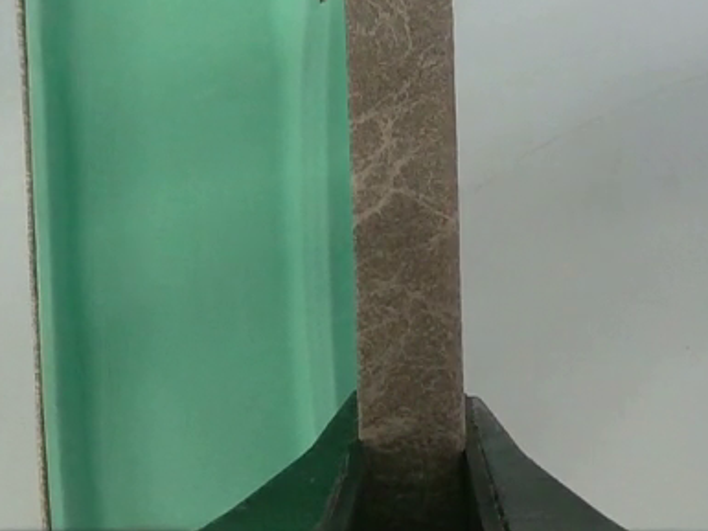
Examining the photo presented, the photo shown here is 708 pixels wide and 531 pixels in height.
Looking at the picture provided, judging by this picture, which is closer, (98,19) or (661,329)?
(98,19)

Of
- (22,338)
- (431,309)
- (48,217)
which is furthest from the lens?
(22,338)

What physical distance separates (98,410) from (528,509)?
0.116m

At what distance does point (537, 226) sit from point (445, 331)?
34.7 cm

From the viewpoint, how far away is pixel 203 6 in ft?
0.617

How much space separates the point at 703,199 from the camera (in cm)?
45.5

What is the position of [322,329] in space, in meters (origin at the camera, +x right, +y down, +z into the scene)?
(-0.008, 0.016, 0.182)

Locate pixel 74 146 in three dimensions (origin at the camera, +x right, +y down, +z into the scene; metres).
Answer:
(-0.064, -0.027, 0.175)

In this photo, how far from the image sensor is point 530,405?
40.5 centimetres

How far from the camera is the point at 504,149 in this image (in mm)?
450

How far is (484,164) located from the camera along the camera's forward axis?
1.462ft

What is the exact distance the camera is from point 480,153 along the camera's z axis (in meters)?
0.448

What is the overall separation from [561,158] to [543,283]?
0.084 m

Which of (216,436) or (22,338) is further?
(22,338)

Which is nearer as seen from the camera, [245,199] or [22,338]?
[245,199]

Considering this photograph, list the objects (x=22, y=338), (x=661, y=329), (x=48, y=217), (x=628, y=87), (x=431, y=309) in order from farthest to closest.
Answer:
1. (x=628, y=87)
2. (x=661, y=329)
3. (x=22, y=338)
4. (x=48, y=217)
5. (x=431, y=309)

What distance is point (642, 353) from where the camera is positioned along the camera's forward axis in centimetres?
42.0

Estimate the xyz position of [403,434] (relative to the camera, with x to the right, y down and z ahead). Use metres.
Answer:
(0.007, 0.025, 0.105)

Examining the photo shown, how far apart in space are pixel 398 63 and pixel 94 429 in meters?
0.109

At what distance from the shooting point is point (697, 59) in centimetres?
48.5

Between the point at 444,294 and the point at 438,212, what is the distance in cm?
1.2

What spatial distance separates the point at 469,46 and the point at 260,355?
34.3 cm

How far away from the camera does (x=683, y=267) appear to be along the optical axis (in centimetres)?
44.0
